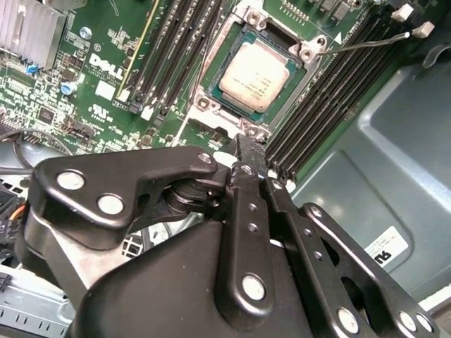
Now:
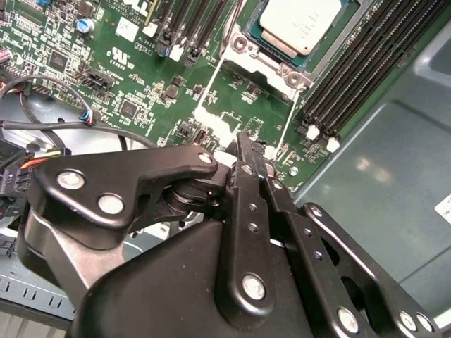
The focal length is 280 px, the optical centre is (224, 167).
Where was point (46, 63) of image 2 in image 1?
[35, 116]
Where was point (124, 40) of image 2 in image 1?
[103, 98]
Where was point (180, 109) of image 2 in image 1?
hidden
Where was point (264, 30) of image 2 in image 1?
[224, 92]
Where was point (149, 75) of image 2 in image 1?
[126, 127]
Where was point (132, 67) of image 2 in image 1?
[111, 120]
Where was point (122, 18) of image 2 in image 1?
[100, 81]
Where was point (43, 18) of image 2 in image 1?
[32, 81]
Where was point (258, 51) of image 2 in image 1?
[220, 108]
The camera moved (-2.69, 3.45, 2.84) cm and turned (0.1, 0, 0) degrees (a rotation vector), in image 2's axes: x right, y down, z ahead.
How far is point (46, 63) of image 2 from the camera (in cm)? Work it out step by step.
Match in image 1: (35, 116)
Lens distortion: small
With the camera's turn undone = (35, 116) rotated by (-0.1, 0, 0) degrees = (35, 117)
Parallax in y = 117 - 63 = 54 px
Pixels from centre = 117 - 167 = -50 px
Depth = (focal length * move down - pixels from centre * move ahead) / parallax = (280 * 3.45 - (-50) * 2.84) / 54 = (966 - (-142)) / 54 = 1108 / 54 = 20.5 cm
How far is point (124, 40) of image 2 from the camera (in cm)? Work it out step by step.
Match in image 1: (103, 98)
Lens distortion: small
With the camera's turn undone = (103, 98) rotated by (-0.1, 0, 0) degrees = (103, 99)
Parallax in y = 99 - 40 = 59 px
Pixels from centre = 99 - 167 = -68 px
Depth = (focal length * move down - pixels from centre * move ahead) / parallax = (280 * 3.45 - (-68) * 2.84) / 59 = (966 - (-193.12)) / 59 = 1159.12 / 59 = 19.6 cm
